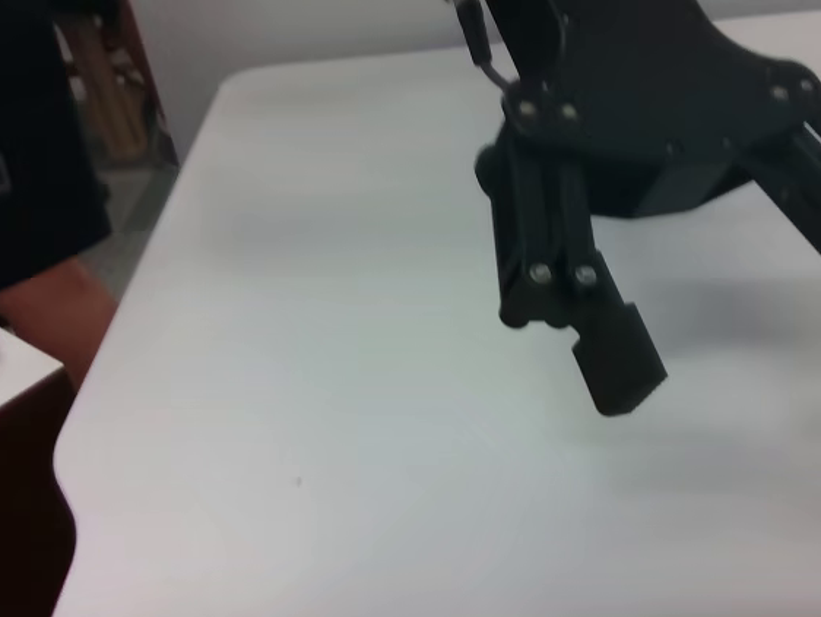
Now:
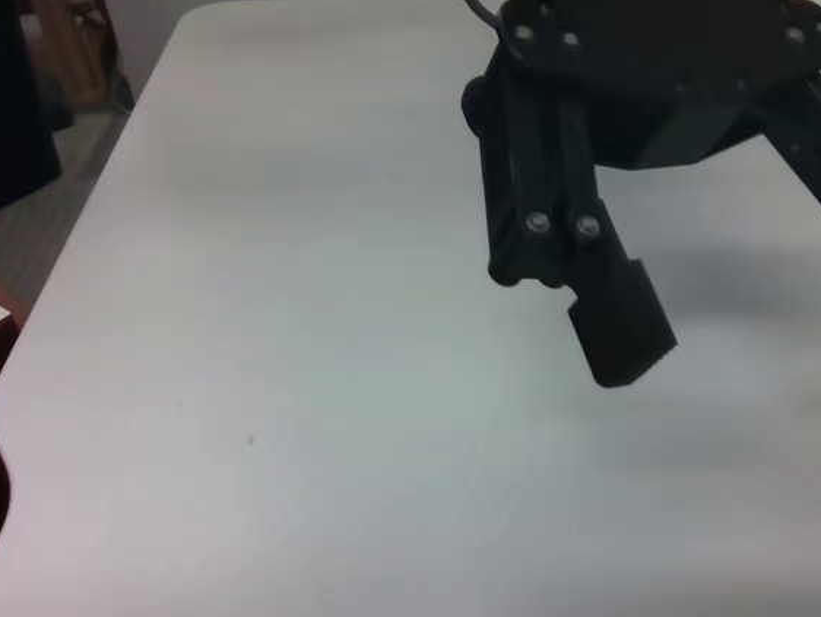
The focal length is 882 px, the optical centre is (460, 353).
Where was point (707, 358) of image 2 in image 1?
[710, 388]
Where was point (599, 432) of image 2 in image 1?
[609, 459]
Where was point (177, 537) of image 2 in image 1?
[226, 567]
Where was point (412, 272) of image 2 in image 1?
[434, 317]
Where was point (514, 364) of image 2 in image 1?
[530, 399]
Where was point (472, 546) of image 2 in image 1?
[492, 568]
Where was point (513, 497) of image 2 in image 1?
[530, 523]
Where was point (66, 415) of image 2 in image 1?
[124, 461]
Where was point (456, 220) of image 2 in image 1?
[474, 265]
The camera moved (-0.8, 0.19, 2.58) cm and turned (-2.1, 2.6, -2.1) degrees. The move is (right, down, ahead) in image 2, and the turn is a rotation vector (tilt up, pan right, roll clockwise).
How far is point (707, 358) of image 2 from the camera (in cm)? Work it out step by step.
In image 1: (710, 388)
Lens distortion: small
With the camera's turn undone = (710, 388) rotated by (2.1, -2.6, 2.1) degrees = (666, 364)
Disparity in x = 666 - 707 = -41 px
Pixels from centre = 666 - 460 = 206 px
Depth = (focal length · move right - pixels from centre · move ahead) / disparity = (882 · (-0.8) - 206 · 2.58) / (-41) = (-705.6 - 531.48) / (-41) = -1237.08 / (-41) = 30.2 cm
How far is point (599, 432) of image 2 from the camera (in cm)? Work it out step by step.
In image 1: (609, 459)
Lens distortion: small
With the camera's turn undone = (609, 459) rotated by (2.1, -2.6, 2.1) degrees = (564, 430)
Disparity in x = 564 - 599 = -35 px
Pixels from centre = 564 - 460 = 104 px
Depth = (focal length · move right - pixels from centre · move ahead) / disparity = (882 · (-0.8) - 104 · 2.58) / (-35) = (-705.6 - 268.32) / (-35) = -973.92 / (-35) = 27.8 cm
